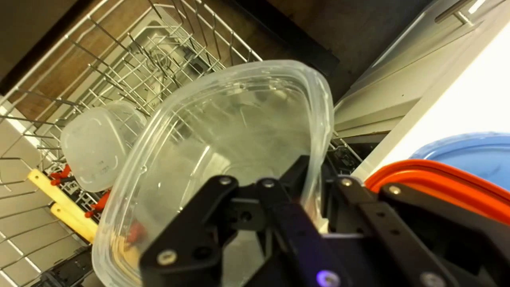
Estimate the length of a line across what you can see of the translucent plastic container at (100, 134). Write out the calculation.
Real size ≈ 16.6 cm
Opposite edges: (76, 179), (117, 101)
Apparent size = √((117 - 76)² + (179 - 101)²) = 88 px
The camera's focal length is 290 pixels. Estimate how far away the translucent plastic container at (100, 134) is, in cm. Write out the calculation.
Depth = focal length × real size / apparent size = 290 × 16.6 / 88 = 54.7 cm
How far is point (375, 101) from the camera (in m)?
0.568
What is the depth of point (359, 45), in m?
1.227
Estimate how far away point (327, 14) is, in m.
1.243
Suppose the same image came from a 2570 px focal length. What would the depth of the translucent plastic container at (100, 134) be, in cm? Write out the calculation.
Depth = focal length × real size / apparent size = 2570 × 16.6 / 88 = 484.8 cm
